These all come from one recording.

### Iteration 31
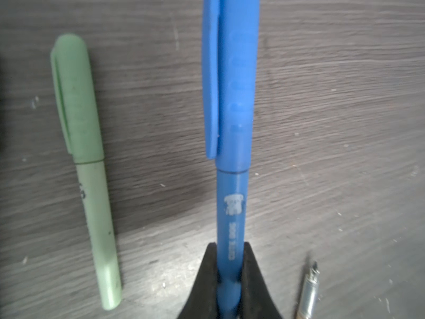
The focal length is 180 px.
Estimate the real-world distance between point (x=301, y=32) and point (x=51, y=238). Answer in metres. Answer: 0.205
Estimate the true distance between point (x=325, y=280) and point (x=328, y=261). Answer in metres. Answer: 0.016
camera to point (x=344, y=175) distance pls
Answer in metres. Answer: 0.151
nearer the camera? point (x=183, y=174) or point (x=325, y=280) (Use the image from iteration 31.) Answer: point (x=183, y=174)

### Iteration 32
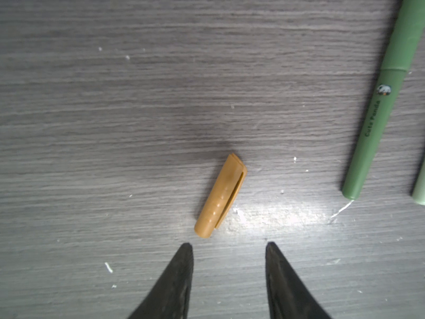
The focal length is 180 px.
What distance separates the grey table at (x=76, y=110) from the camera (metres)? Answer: 0.115
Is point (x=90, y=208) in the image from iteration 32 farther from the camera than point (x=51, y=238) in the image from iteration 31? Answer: Yes

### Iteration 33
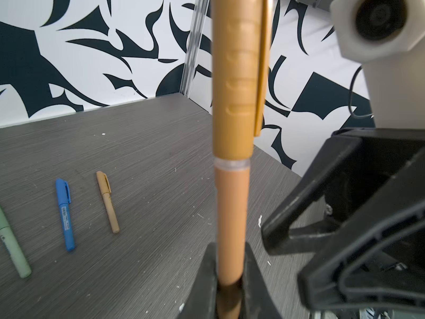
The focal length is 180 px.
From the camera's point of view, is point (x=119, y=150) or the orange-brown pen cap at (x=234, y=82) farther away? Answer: point (x=119, y=150)
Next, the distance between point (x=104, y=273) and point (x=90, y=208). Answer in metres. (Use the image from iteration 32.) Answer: 0.055
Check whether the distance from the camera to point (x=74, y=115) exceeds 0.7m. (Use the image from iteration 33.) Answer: No
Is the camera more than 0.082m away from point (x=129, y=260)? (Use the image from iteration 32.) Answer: Yes
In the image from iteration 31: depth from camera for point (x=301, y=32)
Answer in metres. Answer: 0.128
